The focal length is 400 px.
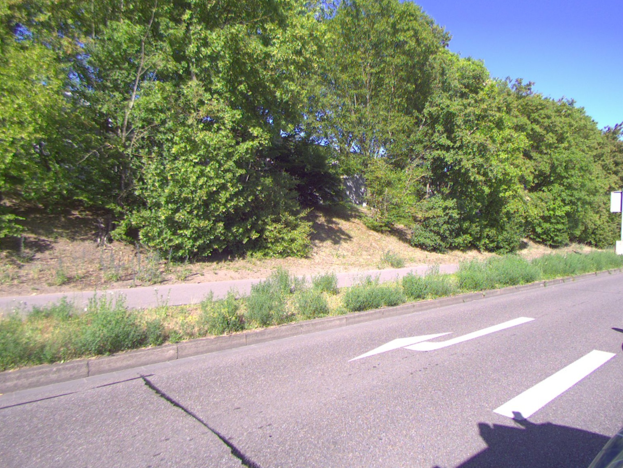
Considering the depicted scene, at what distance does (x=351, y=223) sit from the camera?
59.8 ft

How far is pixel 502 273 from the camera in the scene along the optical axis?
1108cm

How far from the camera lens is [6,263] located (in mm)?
8303

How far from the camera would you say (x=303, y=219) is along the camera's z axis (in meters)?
13.8

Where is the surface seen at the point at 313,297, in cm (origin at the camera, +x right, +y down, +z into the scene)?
(4, 118, 782)

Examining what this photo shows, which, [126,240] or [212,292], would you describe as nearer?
[212,292]

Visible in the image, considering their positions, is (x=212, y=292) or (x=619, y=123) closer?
(x=212, y=292)

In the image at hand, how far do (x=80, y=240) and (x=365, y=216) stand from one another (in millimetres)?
12704

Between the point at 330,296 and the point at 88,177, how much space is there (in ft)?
23.6

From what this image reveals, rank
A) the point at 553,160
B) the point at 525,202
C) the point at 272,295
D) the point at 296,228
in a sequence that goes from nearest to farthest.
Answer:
the point at 272,295 < the point at 296,228 < the point at 525,202 < the point at 553,160

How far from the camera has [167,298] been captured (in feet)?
24.5

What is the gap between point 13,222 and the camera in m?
8.57

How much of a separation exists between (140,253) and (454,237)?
15029 mm

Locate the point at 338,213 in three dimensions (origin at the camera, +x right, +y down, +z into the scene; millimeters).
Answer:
(1299, -935, 19217)

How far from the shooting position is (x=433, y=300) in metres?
8.79

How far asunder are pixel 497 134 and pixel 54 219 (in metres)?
16.8

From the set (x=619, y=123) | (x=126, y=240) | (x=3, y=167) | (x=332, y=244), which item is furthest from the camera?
(x=619, y=123)

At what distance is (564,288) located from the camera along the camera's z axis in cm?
1237

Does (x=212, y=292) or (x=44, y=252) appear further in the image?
(x=44, y=252)

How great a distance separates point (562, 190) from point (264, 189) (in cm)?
2364

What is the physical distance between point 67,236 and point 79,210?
167cm

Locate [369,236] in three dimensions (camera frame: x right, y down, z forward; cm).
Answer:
(249, 8, 1743)

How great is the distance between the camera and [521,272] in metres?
11.6
